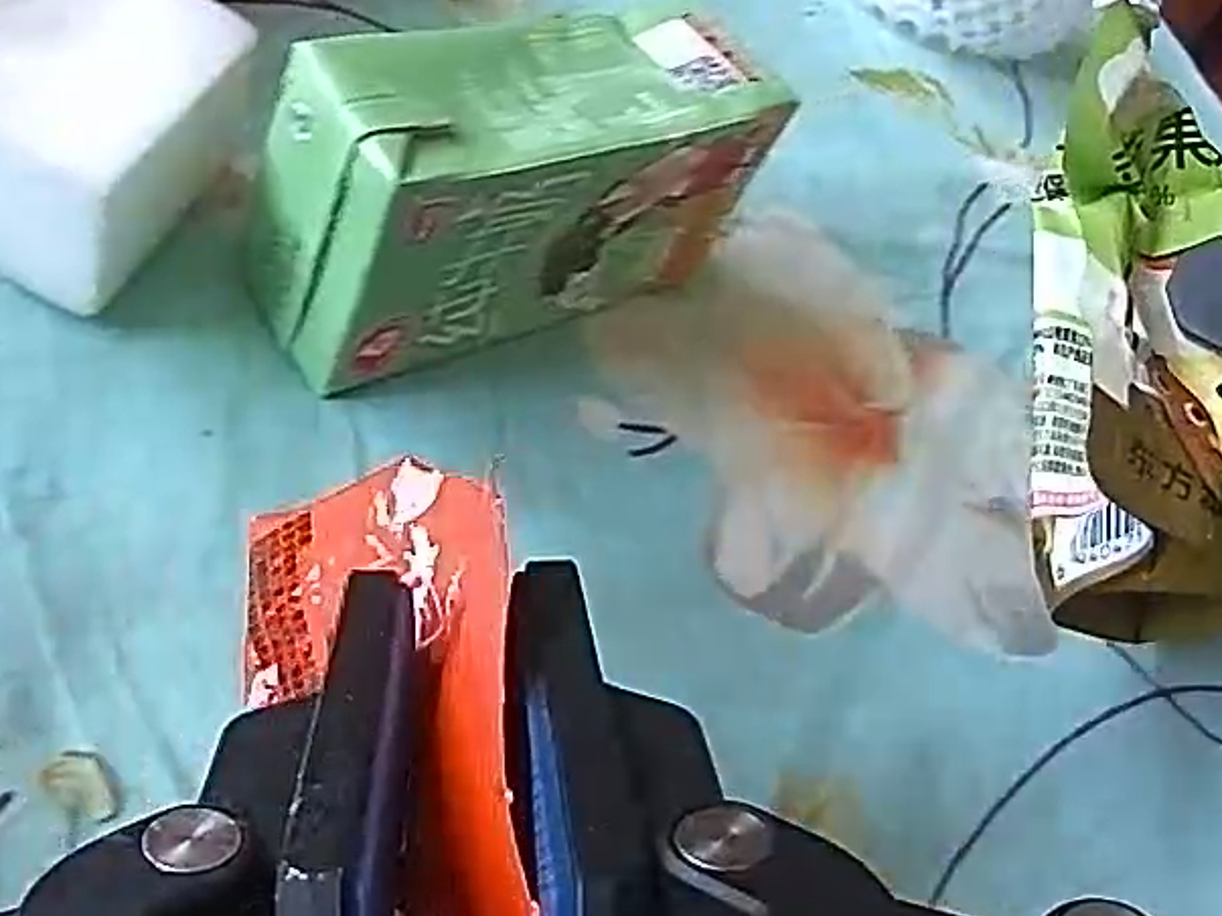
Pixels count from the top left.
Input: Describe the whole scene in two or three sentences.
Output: A black gripper reaches in from the bottom of the view, with a flat orange-red item between its jaws. Beyond it, a green box, a white block and a green and brown package with Chinese writing rest on a light blue surface. The surface has a printed pattern with flowers and thin dark lines.
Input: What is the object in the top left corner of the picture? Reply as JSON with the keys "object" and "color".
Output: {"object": "block", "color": "white"}
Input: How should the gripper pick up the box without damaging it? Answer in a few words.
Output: Grip its sides gently, without crushing it.
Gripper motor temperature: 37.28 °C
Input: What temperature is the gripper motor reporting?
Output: The gripper motor is reporting 37.28 °C.
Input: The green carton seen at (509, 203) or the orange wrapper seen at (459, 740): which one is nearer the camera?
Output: orange wrapper
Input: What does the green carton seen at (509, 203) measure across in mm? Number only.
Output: 53
